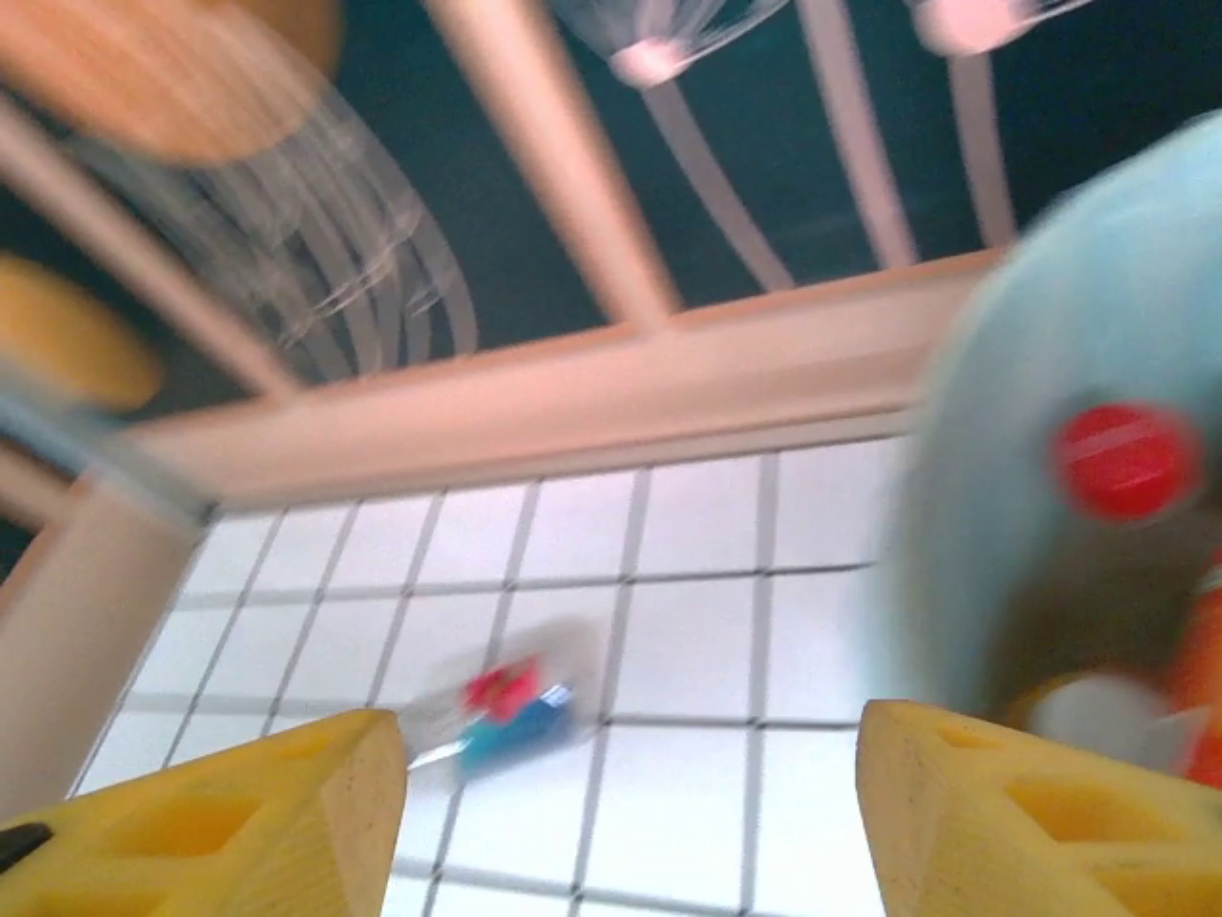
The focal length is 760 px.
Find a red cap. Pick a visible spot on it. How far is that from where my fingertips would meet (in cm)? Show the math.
Where the fingertips would meet: pixel (627, 745), depth ≈ 9.3 cm
Red cap: pixel (1125, 461), depth ≈ 20.5 cm
Forward = object depth - fingertip depth = 20.5 - 9.3 = 11.2 cm
Right of the fingertips ≈ 13.9 cm
Down from the fingertips ≈ -3.6 cm
Distance = √(forward² + right² + down²) = √(11.2² + 13.9² + (-3.6)²) = 18.2 cm
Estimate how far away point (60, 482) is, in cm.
74.5
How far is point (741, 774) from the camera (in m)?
0.431
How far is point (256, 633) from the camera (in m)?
0.672
